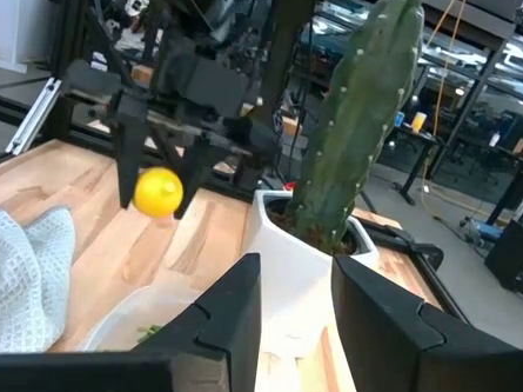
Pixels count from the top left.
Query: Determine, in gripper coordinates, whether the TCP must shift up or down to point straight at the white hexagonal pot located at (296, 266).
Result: Go down.
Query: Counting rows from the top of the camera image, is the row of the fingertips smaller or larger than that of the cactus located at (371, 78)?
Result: The row number is larger for the fingertips.
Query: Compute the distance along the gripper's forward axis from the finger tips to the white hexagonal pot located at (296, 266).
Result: Still 22.6 cm.
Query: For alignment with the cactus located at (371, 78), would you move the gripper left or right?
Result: It's right for the cactus located at (371, 78).
